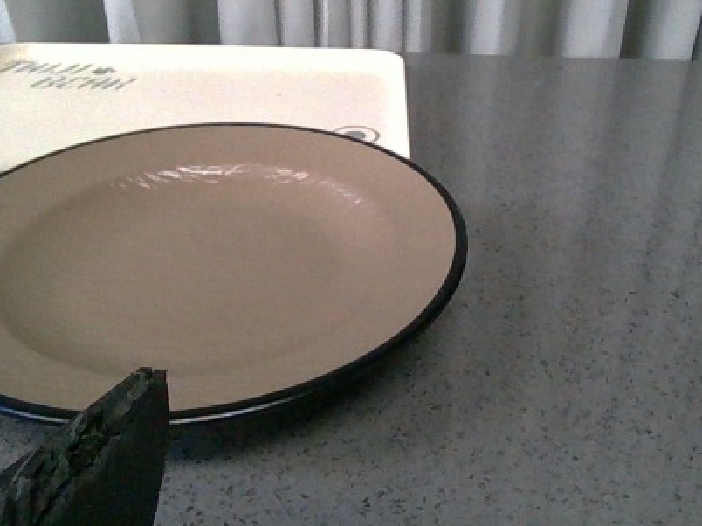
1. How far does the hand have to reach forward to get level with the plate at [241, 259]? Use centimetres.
20.8 cm
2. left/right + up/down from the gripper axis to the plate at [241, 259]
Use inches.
3.0 in left and 4.3 in down
